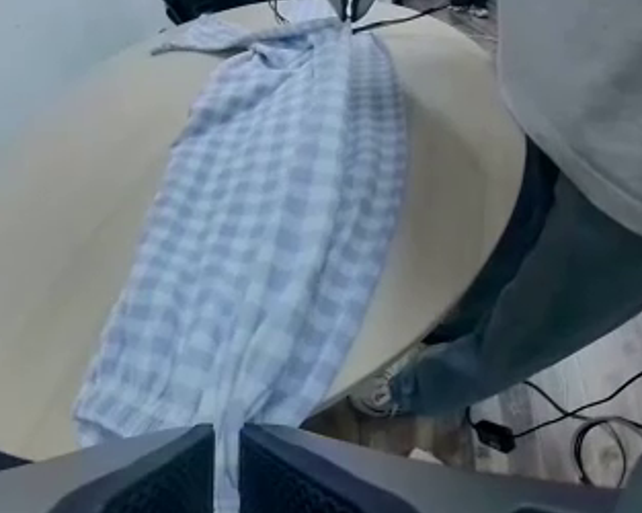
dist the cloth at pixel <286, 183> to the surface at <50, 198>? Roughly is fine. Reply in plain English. roughly 31 centimetres
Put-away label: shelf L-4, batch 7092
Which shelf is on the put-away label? The label says shelf L-4.
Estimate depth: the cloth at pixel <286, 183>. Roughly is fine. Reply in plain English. Somewhere near 22 centimetres.
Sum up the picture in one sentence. A gripper is holding one end of a checked piece of fabric laid over a light round table, with someone standing beside it.
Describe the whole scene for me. A blue and white checked cloth is stretched lengthwise across a pale round tabletop, with its near end held between the dark gripper jaws at the bottom edge. Another dark gripper tip is at the far end of the cloth. A person in a light top and dark bluish trousers stands on the right, with black cables on the floor nearby.
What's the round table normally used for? It's normally used as a flat surface to put things on or work at.
